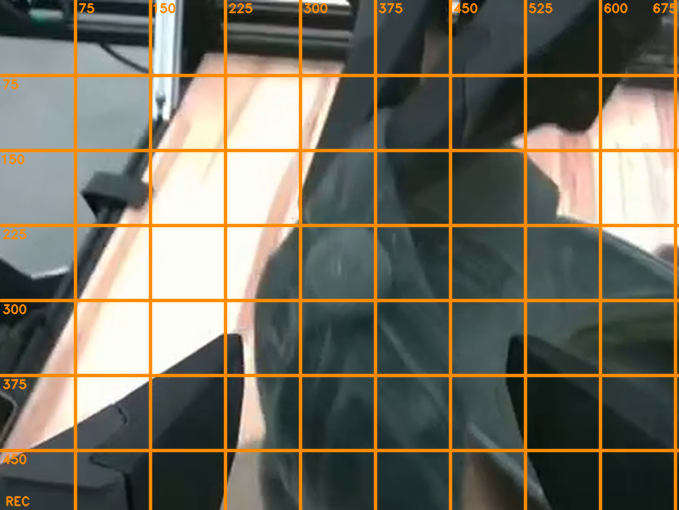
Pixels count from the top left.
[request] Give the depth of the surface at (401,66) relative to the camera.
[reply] Around 11.8cm
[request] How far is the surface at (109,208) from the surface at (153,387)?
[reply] Around 44.8cm
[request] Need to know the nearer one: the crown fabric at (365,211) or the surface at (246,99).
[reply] The crown fabric at (365,211)
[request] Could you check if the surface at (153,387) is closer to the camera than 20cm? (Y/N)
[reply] Y
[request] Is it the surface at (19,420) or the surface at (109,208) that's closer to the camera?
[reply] The surface at (19,420)
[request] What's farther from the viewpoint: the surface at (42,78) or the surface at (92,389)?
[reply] The surface at (42,78)
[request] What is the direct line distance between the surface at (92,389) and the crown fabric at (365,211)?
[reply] Around 35.1cm
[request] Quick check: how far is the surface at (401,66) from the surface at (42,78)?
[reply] Around 226.5cm
